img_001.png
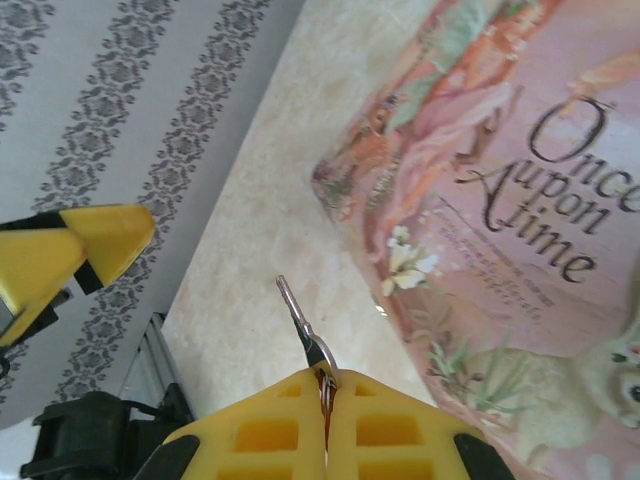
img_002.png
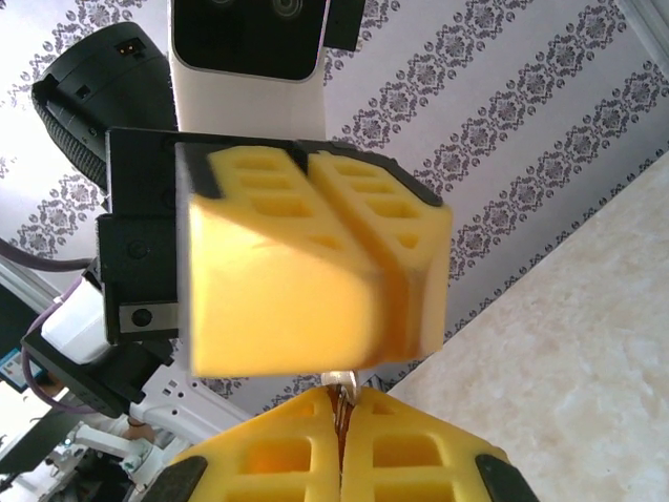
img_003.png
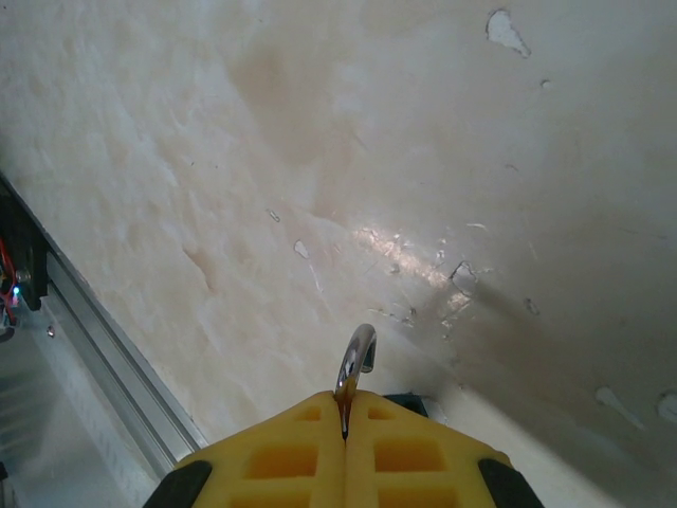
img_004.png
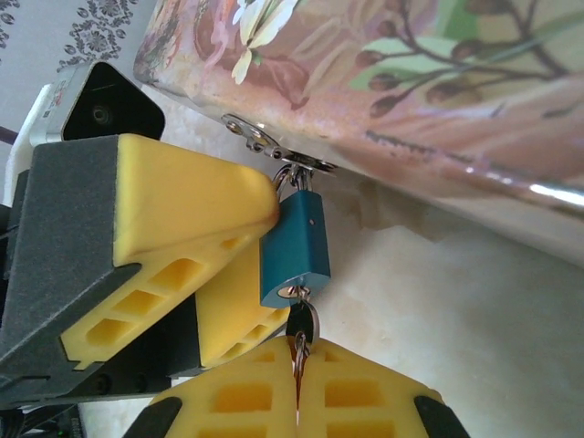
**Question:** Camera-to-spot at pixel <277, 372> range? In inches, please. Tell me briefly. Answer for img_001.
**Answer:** 15.1 inches.

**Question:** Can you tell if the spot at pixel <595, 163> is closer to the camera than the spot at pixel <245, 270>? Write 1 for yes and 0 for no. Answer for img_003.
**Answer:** 1

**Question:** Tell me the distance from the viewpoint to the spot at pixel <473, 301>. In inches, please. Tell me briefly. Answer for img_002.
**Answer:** Depth: 30.0 inches.

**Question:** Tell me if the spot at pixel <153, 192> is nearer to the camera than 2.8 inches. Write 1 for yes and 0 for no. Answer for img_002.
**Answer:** 0

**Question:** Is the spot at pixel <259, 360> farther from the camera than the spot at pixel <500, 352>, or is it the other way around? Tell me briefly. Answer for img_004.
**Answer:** the spot at pixel <500, 352>

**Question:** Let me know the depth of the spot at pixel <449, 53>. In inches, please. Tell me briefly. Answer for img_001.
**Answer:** About 8.5 inches.

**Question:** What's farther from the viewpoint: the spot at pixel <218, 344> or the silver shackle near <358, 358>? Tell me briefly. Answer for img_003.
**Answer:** The spot at pixel <218, 344> is the more distant one.

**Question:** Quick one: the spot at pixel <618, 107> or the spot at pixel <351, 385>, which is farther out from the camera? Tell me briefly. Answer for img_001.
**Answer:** The spot at pixel <618, 107> is further.

